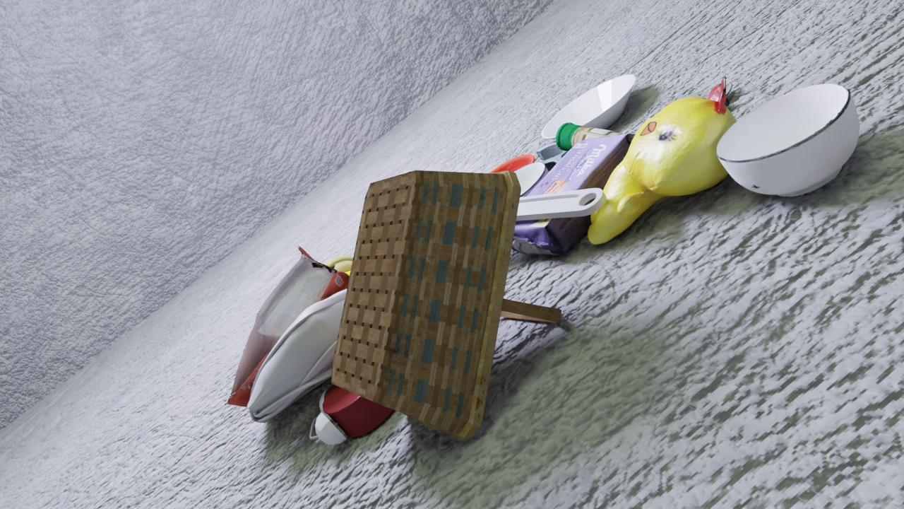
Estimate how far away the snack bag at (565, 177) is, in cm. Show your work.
Endpoints: (513, 248), (632, 135)
Physical span ≈ 20.5 cm
Apparent span = sqrt((632 - 513)^2 + (248 - 135)^2) = 164 px
Focal length ≈ 650 px
Depth = focal length * physical span / apparent span = 650 * 20.5 / 164 = 81.2 cm
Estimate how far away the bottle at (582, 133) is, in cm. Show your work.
Endpoints: (559, 148), (610, 130)
Physical span ≈ 7.6 cm
Apparent span = sqrt((610 - 559)^2 + (148 - 130)^2) = 54 px
Depth = focal length * physical span / apparent span = 650 * 7.6 / 54 = 91.5 cm
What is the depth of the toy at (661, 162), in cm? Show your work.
Endpoints: (725, 80), (590, 242)
Physical span ≈ 22.4 cm
Apparent span = sqrt((725 - 590)^2 + (242 - 80)^2) = 211 px
Depth = focal length * physical span / apparent span = 650 * 22.4 / 211 = 69.0 cm
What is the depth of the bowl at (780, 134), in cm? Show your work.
Endpoints: (719, 140), (858, 140)
Physical span ≈ 12.3 cm
Apparent span = 858 - 719 = 139 px
Depth = focal length * physical span / apparent span = 650 * 12.3 / 139 = 57.5 cm
